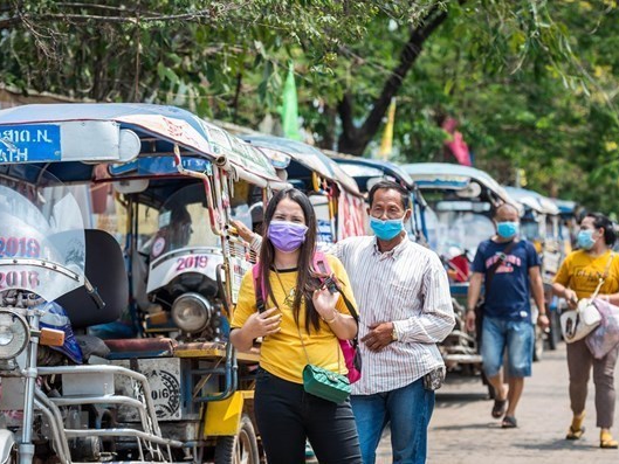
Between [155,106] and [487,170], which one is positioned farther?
[487,170]

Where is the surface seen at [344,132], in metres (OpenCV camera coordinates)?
(0.51, -1.45, 18.19)

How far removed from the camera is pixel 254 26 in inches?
370

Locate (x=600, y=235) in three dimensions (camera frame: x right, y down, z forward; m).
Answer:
(2.32, 0.03, 9.97)

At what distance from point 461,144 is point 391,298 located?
21.2 m

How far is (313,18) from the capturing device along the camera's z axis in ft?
26.7

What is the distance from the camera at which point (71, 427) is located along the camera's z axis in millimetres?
6500

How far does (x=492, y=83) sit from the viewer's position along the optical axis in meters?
24.2

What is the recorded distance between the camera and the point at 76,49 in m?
11.7

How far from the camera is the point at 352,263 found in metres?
6.23

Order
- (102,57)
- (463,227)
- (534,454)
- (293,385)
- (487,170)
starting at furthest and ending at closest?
(487,170) → (463,227) → (102,57) → (534,454) → (293,385)

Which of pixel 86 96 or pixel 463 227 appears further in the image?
pixel 463 227

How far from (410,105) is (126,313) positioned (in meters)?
13.1

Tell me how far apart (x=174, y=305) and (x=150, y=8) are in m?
2.72

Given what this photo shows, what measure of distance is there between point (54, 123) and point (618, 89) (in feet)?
68.8

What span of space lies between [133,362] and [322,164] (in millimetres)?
3094

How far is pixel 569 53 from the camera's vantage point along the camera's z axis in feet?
36.8

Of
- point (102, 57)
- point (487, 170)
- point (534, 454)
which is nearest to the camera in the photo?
point (534, 454)

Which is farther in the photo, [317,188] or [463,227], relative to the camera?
[463,227]

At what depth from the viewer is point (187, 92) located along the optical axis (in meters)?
12.2

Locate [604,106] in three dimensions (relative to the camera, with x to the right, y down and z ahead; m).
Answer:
(5.14, -2.18, 21.85)

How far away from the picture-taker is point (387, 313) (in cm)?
605

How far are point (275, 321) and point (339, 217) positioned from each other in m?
4.97
